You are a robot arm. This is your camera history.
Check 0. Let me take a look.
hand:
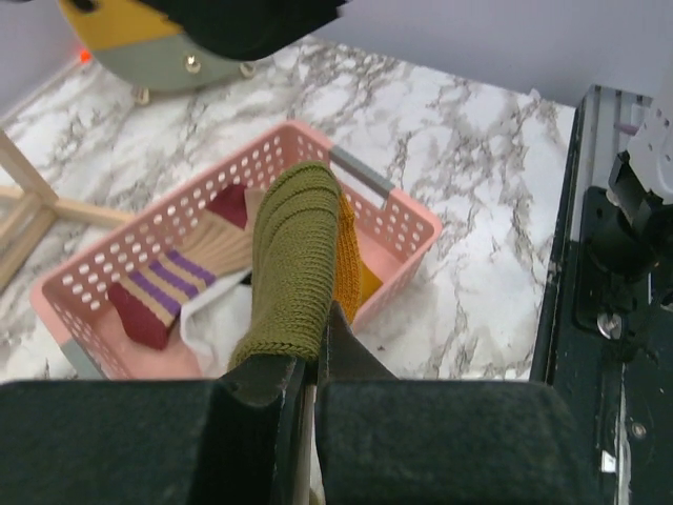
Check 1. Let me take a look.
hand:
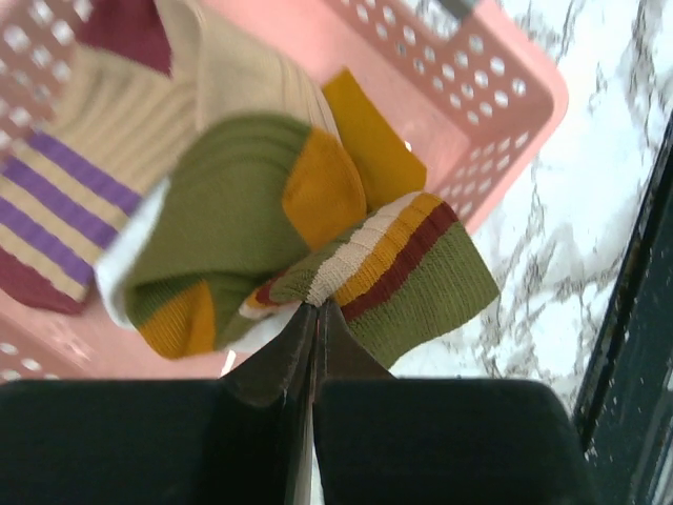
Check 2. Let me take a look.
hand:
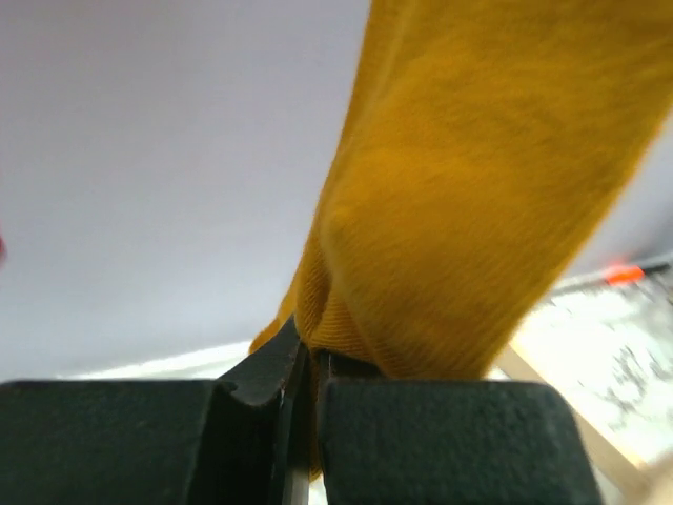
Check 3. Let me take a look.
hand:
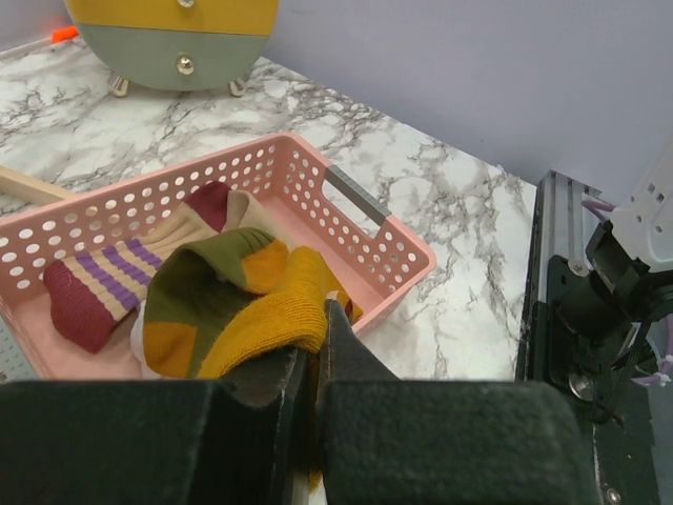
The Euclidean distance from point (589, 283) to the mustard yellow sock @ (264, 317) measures 435 mm.
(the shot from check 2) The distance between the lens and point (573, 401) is 324 mm.
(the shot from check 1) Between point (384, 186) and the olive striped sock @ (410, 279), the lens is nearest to the olive striped sock @ (410, 279).
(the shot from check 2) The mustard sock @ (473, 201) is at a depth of 76 mm.
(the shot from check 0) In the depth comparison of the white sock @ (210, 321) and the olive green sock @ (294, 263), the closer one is the olive green sock.
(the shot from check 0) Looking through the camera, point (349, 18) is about 656 mm away.
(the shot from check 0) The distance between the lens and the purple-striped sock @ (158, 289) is 381 mm.
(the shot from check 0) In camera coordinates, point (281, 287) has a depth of 103 mm.
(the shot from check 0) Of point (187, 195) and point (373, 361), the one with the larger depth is point (187, 195).
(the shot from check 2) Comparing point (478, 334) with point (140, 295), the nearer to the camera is point (478, 334).
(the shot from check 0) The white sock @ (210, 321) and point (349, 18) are 539 mm apart.
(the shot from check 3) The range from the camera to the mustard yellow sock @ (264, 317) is 98 mm.
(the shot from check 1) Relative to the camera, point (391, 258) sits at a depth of 140 mm.
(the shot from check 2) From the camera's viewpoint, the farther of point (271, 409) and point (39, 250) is point (39, 250).
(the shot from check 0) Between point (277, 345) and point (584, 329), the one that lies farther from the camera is point (584, 329).
